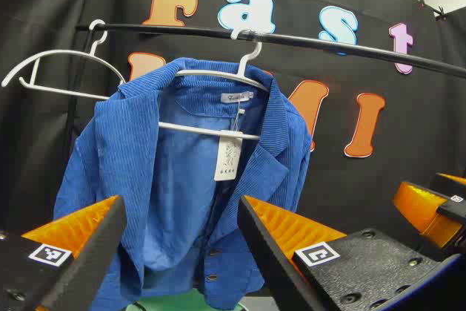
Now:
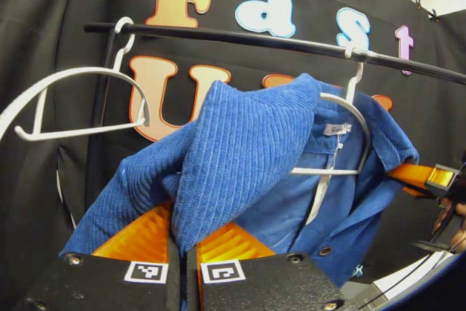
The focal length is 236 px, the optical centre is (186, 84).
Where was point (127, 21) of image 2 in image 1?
[100, 22]
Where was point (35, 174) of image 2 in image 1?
[48, 145]
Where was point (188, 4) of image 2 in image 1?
[177, 8]
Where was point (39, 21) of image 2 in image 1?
[57, 24]
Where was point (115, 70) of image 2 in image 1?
[90, 54]
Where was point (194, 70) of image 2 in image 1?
hidden
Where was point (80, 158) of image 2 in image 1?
hidden
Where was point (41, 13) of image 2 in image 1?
[59, 18]
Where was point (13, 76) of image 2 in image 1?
hidden
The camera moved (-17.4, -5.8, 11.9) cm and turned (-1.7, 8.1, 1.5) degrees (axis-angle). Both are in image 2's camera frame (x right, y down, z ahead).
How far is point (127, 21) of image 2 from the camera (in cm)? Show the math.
In image 1: (100, 22)
Lens distortion: too large to triangulate
Depth ~ 32.8 cm
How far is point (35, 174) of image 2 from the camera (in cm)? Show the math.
In image 1: (48, 145)
Lens distortion: too large to triangulate
Depth ~ 61.8 cm
